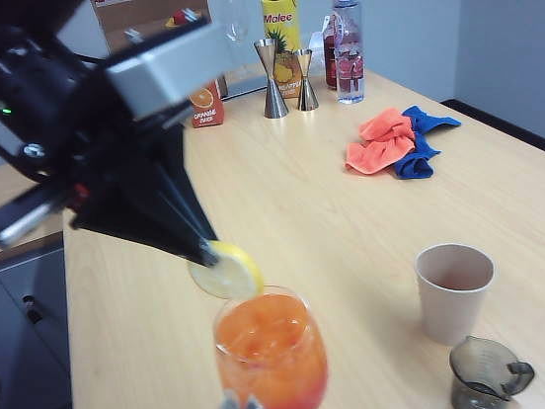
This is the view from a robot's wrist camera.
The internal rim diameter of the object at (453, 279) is 6.7 centimetres.
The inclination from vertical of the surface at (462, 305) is 8°.
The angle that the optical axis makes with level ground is 33°.
